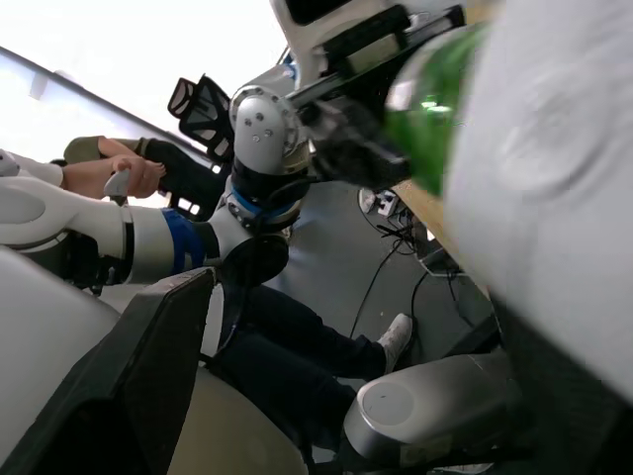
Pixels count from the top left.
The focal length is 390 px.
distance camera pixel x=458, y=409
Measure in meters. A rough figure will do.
0.41 m.
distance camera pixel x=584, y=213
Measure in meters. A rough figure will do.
0.08 m.
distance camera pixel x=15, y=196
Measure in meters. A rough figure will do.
0.24 m.
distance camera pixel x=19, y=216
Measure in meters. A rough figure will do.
0.24 m.
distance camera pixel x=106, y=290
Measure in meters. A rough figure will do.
0.27 m.
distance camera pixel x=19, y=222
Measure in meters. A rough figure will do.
0.24 m.
